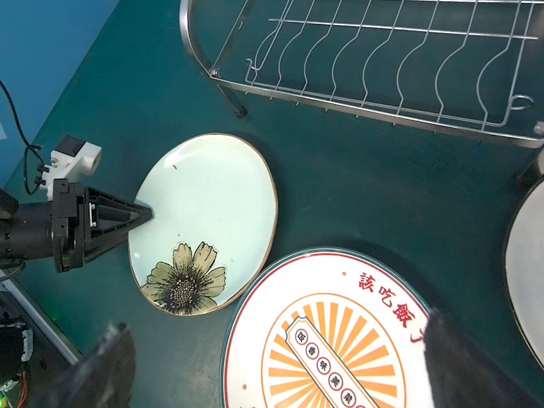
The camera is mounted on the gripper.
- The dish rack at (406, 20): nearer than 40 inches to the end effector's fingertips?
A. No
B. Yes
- B.
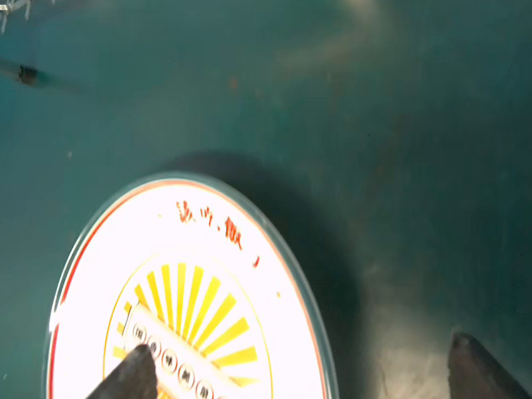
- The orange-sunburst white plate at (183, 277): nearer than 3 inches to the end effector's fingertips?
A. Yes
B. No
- B.
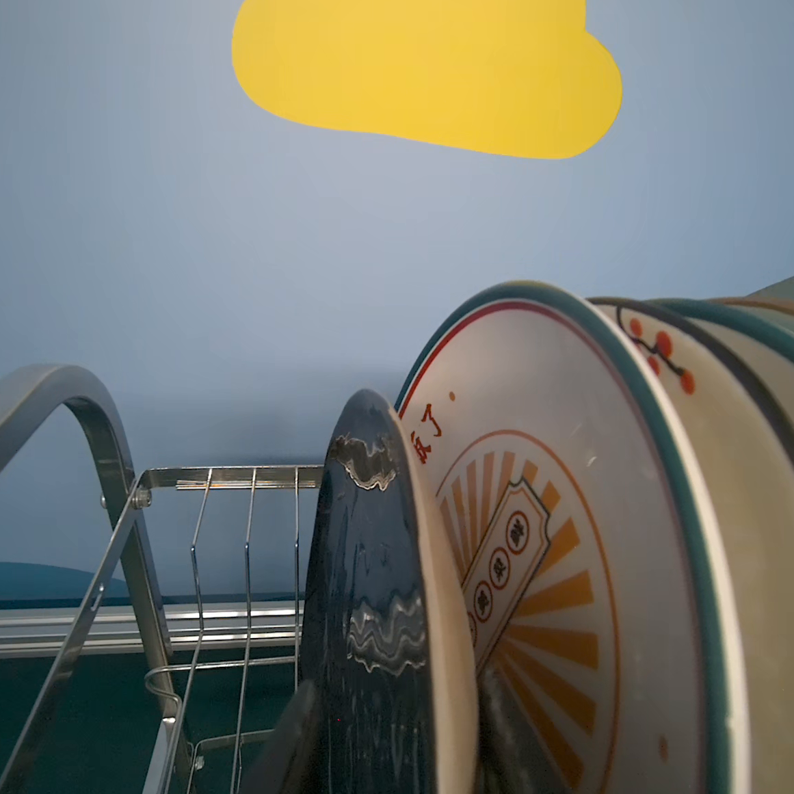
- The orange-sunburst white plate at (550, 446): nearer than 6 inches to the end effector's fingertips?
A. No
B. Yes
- B.
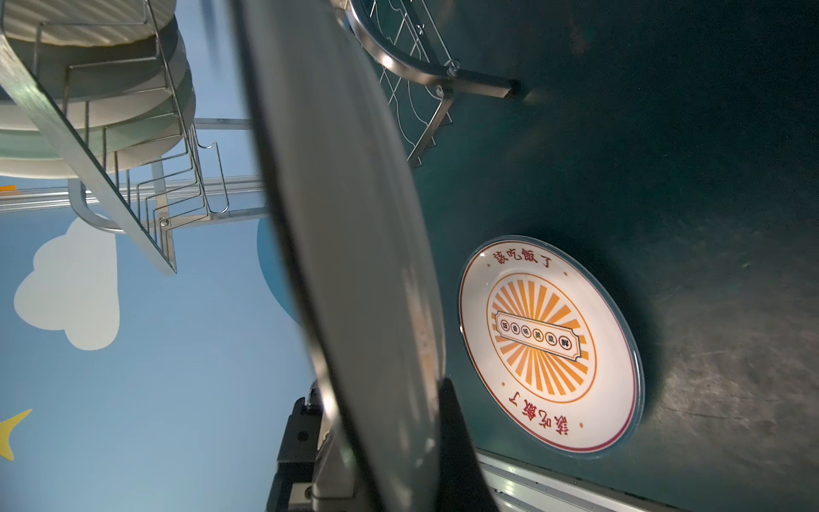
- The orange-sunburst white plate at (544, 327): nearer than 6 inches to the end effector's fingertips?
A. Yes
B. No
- B.
